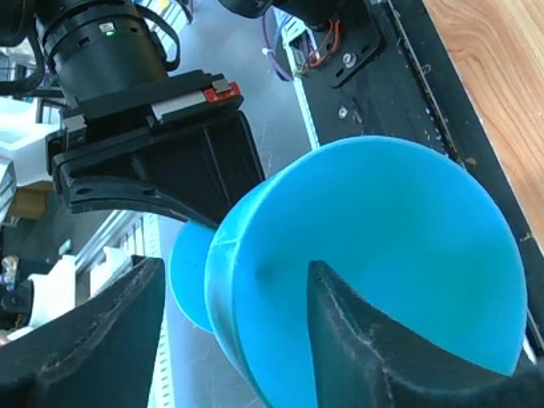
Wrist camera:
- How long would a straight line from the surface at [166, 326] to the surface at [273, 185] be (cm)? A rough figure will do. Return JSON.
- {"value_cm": 62}
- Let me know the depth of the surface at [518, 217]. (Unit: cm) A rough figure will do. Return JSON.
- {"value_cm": 36}
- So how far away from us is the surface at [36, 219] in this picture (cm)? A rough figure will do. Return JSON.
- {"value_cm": 486}
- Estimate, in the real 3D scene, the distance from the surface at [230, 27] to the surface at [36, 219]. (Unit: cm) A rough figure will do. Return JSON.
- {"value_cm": 470}
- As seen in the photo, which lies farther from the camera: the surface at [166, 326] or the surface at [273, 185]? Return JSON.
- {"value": "surface at [166, 326]"}
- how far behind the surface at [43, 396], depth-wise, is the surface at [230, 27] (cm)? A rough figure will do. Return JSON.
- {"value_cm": 66}
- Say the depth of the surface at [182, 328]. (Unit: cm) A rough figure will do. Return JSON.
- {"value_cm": 67}
